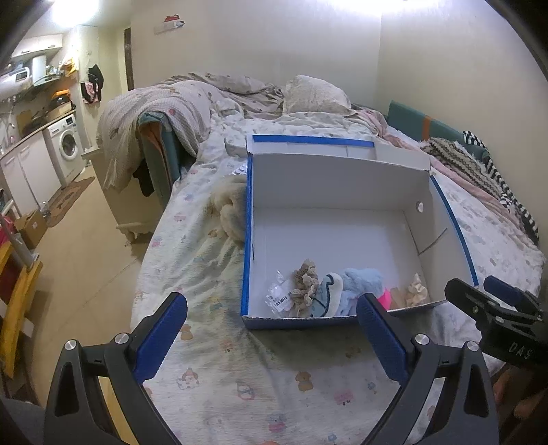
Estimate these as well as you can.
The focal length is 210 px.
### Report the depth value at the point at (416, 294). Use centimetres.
28.3

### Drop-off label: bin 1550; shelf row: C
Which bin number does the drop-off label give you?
The drop-off label gives bin 1550.

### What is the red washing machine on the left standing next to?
The washing machine on the left is white, not red, and it stands next to white cabinets.

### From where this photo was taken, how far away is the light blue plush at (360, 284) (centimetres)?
24.5

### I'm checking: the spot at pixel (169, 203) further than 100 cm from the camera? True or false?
False

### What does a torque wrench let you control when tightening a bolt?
How much torque is applied

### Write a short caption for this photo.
Two black robot grippers reach towards an open box with soft toys inside.

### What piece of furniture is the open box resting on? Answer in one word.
Bed

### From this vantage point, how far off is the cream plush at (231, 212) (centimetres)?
36.2

